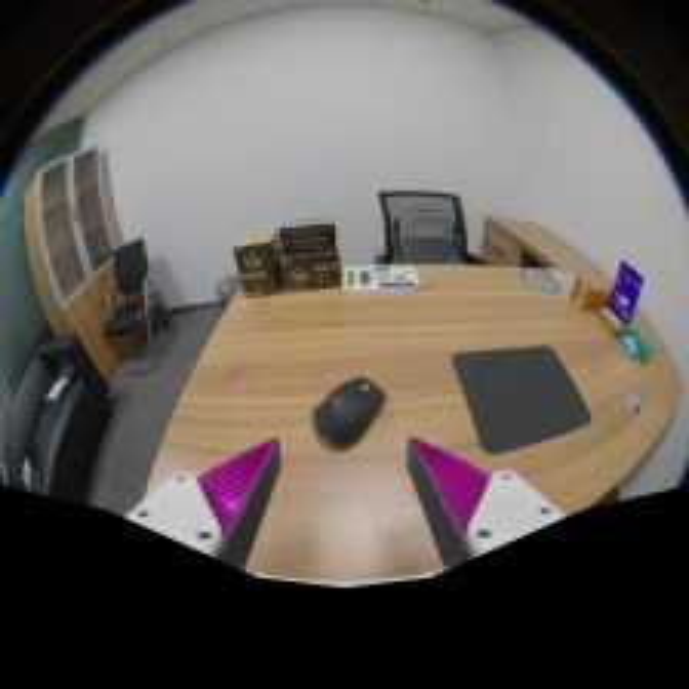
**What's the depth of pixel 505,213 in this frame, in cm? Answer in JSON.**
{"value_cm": 154}

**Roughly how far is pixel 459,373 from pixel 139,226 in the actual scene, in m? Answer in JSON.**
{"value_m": 2.45}

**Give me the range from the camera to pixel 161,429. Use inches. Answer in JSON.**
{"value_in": 46}

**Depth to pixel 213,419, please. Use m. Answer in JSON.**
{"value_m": 0.38}

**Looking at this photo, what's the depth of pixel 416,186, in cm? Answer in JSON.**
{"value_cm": 151}

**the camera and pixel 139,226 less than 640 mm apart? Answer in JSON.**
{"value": false}

